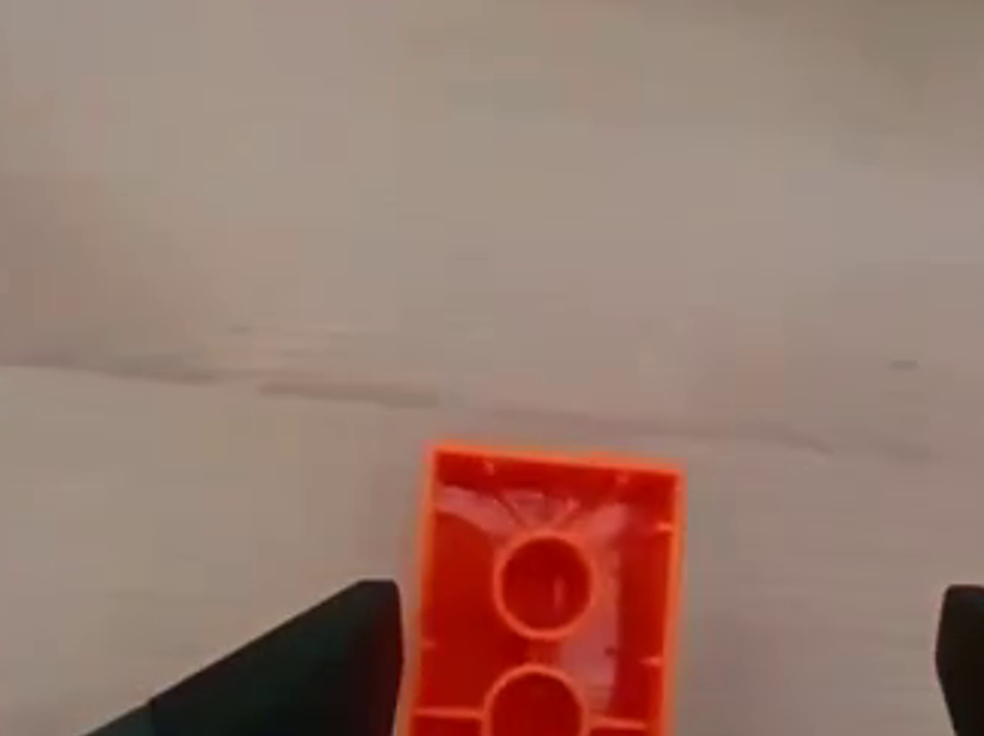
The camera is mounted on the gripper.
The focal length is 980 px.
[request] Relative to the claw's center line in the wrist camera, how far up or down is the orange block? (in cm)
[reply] 0.8 cm down
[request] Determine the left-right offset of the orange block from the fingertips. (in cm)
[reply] 1.6 cm to the left
